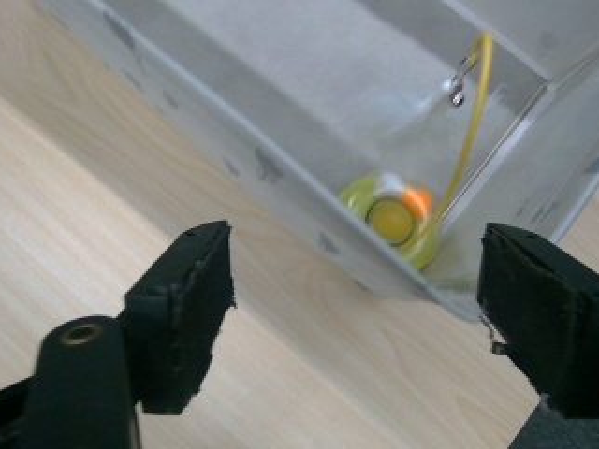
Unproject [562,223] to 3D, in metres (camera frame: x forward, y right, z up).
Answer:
(0.170, 0.114, 0.000)

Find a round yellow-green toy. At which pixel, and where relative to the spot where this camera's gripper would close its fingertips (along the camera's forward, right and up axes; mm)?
[395, 219], offset (204, 61, 10)

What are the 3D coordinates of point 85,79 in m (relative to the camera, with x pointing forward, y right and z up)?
(0.401, -0.206, 0.140)

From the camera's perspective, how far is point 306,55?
0.390 m

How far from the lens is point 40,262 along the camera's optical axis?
1.233 feet

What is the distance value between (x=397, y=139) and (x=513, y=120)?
0.113m

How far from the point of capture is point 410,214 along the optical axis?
317 mm

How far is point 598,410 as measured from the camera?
0.226 feet

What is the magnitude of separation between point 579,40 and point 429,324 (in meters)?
0.271

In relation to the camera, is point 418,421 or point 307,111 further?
point 307,111

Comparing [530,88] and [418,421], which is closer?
[418,421]

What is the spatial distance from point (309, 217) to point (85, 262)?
0.246 m

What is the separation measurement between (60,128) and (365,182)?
29.3 centimetres

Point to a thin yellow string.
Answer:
(470,131)

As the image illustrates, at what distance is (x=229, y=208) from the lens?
0.376 m

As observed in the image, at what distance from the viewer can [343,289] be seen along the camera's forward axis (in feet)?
1.186

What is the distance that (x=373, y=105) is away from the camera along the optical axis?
0.382 meters

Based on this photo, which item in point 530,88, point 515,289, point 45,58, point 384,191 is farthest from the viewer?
point 45,58

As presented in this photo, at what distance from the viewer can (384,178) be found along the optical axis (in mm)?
325
